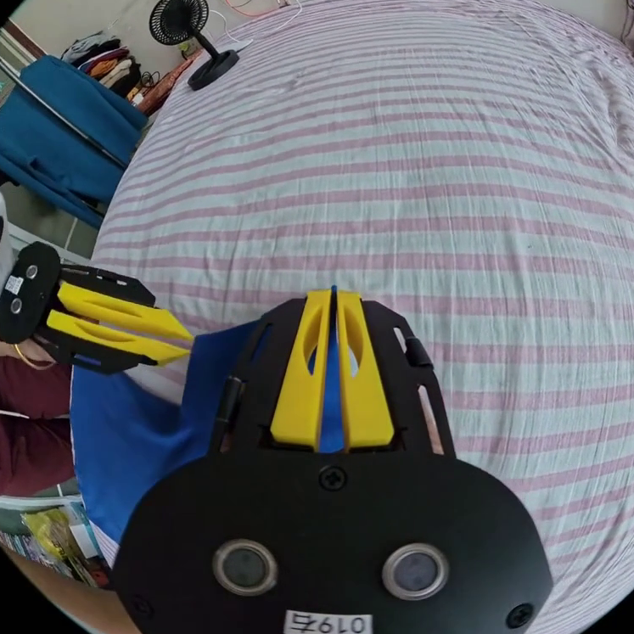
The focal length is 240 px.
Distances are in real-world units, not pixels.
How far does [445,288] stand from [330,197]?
0.129 m

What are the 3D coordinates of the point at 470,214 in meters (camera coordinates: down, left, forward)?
(-0.080, -0.122, 0.153)

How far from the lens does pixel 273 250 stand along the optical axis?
0.214 m

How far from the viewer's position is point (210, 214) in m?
0.257

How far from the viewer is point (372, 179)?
189 mm

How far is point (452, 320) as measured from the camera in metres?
0.150

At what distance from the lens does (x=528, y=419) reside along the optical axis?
11.7cm

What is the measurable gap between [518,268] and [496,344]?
0.197ft

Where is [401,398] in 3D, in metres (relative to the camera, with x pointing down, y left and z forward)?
(0.026, -0.026, 0.069)

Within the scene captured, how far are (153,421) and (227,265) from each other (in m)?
0.197

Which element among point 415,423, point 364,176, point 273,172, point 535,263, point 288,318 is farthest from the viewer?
point 273,172

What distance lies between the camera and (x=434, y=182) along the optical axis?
6.57 inches

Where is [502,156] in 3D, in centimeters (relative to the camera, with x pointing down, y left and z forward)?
(-14.4, -16.9, 14.4)

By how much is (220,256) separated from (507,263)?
26.6 cm

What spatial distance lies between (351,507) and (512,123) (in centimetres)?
32.4

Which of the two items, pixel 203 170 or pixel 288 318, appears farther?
pixel 203 170

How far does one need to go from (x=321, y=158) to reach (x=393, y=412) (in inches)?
9.50

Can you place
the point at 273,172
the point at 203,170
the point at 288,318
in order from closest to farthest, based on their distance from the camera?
the point at 288,318, the point at 273,172, the point at 203,170

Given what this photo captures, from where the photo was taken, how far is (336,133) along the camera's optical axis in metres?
0.210

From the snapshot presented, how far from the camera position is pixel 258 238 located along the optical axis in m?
0.223

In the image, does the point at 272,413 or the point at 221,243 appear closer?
the point at 272,413

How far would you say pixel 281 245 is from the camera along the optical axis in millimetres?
212
